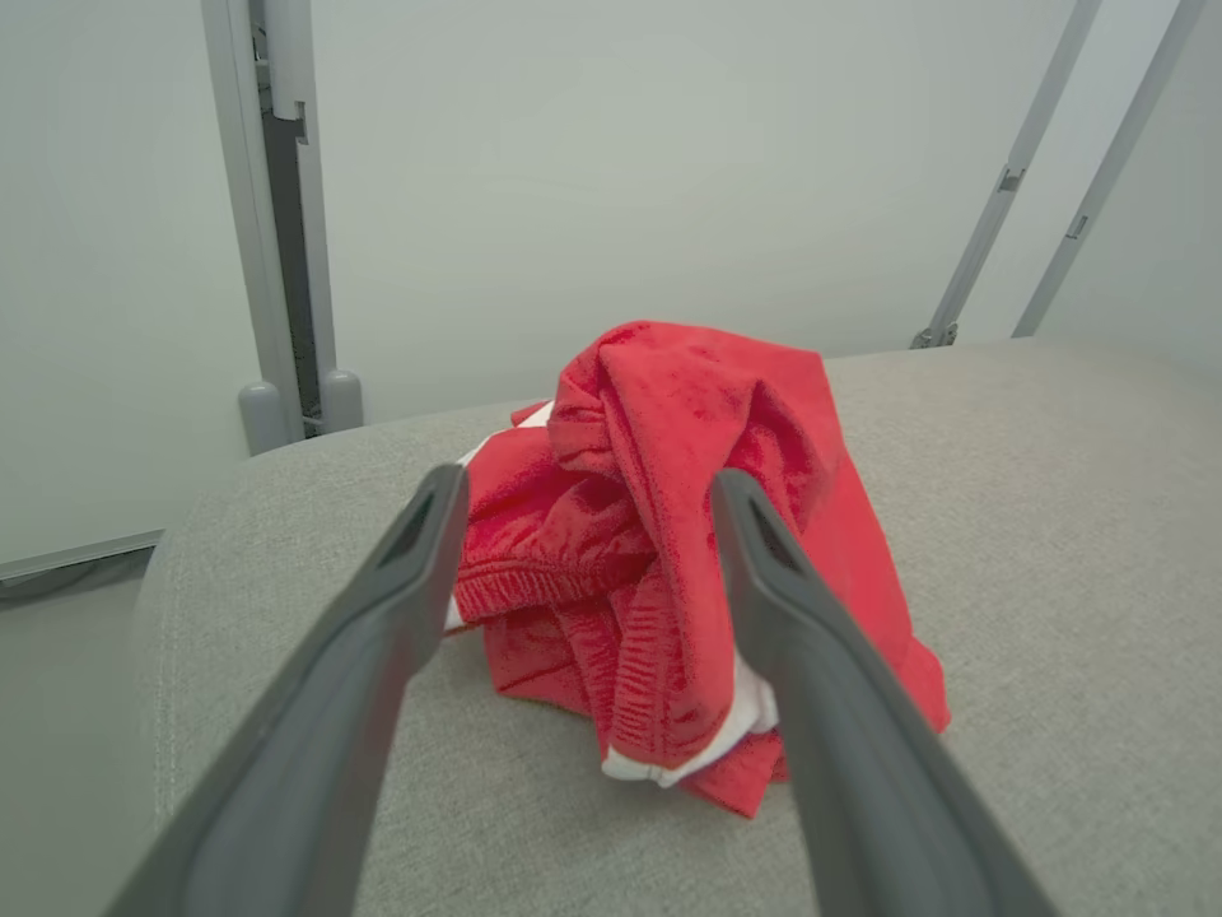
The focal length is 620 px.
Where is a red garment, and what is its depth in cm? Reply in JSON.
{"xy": [592, 590], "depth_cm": 18.8}
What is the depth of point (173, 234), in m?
0.514
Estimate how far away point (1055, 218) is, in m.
0.946
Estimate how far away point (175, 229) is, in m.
0.513
